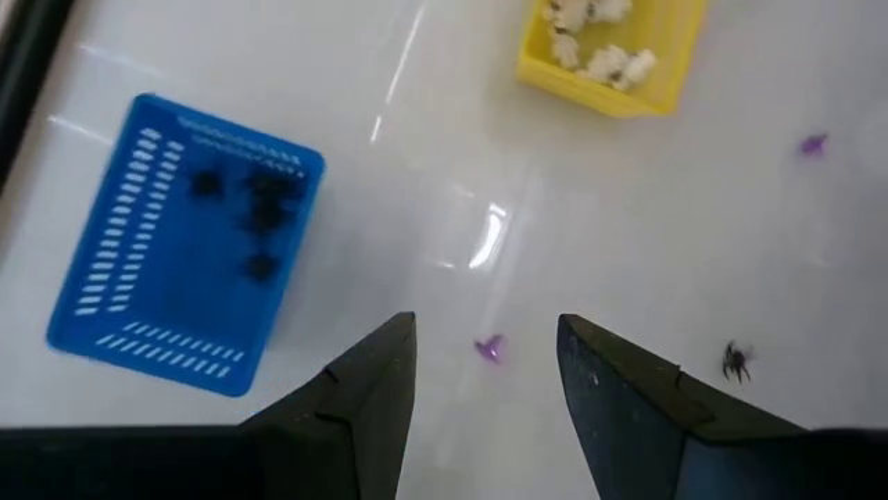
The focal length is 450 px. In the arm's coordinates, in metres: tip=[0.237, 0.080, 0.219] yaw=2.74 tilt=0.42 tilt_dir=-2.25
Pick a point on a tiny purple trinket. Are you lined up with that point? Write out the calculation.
Tiny purple trinket: pixel (489, 347)
Spot straight below the gripper: (426, 297)
Offset right in the picture ≈ 0.047 m
Offset up in the picture ≈ -0.039 m
Picture right, in the arm's axes = (cos(yaw), sin(yaw)) = (cos(2.74), sin(2.74)) = (-0.920, 0.391)
Picture up, in the arm's axes = (-sin(yaw), cos(yaw)) = (-0.391, -0.920)
Move = offset right * picture right + offset up * picture up = 0.047 * (-0.920, 0.391) + (-0.039) * (-0.391, -0.920) = (-0.028, 0.054) m
New position = tip + move = (0.237, 0.080) + (-0.028, 0.054) = (0.209, 0.134) m
Length of the move = sqrt((-0.028)^2 + 0.054^2) = 0.061 m
Lined up (within 0.02 m)? 0.061 >= 0.02, so no
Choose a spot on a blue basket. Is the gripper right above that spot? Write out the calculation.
Blue basket: pixel (171, 297)
Spot straight below the gripper: (426, 297)
Offset right in the picture ≈ -0.175 m
Offset up in the picture ≈ 0.001 m
Picture right, in the arm's axes = (cos(yaw), sin(yaw)) = (cos(2.74), sin(2.74)) = (-0.920, 0.391)
Picture up, in the arm's axes = (-sin(yaw), cos(yaw)) = (-0.391, -0.920)
Move = offset right * picture right + offset up * picture up = -0.175 * (-0.920, 0.391) + 0.001 * (-0.391, -0.920) = (0.161, -0.069) m
New position = tip + move = (0.237, 0.080) + (0.161, -0.069) = (0.398, 0.011) m
Length of the move = sqrt(0.161^2 + (-0.069)^2) = 0.175 m
Lined up (within 0.02 m)? 0.175 >= 0.02, so no
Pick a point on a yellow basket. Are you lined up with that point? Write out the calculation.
Yellow basket: pixel (658, 28)
Spot straight below the gripper: (426, 297)
Offset right in the picture ≈ 0.177 m
Offset up in the picture ≈ 0.203 m
Picture right, in the arm's axes = (cos(yaw), sin(yaw)) = (cos(2.74), sin(2.74)) = (-0.920, 0.391)
Picture up, in the arm's axes = (-sin(yaw), cos(yaw)) = (-0.391, -0.920)
Move = offset right * picture right + offset up * picture up = 0.177 * (-0.920, 0.391) + 0.203 * (-0.391, -0.920) = (-0.242, -0.118) m
New position = tip + move = (0.237, 0.080) + (-0.242, -0.118) = (-0.005, -0.038) m
Length of the move = sqrt((-0.242)^2 + (-0.118)^2) = 0.269 m
Lined up (within 0.02 m)? 0.269 >= 0.02, so no
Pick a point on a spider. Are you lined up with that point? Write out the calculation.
Spider: pixel (738, 356)
Spot straight below the gripper: (426, 297)
Offset right in the picture ≈ 0.258 m
Offset up in the picture ≈ -0.051 m
Picture right, in the arm's axes = (cos(yaw), sin(yaw)) = (cos(2.74), sin(2.74)) = (-0.920, 0.391)
Picture up, in the arm's axes = (-sin(yaw), cos(yaw)) = (-0.391, -0.920)
Move = offset right * picture right + offset up * picture up = 0.258 * (-0.920, 0.391) + (-0.051) * (-0.391, -0.920) = (-0.217, 0.148) m
New position = tip + move = (0.237, 0.080) + (-0.217, 0.148) = (0.020, 0.228) m
Length of the move = sqrt((-0.217)^2 + 0.148^2) = 0.263 m
Lined up (within 0.02 m)? 0.263 >= 0.02, so no
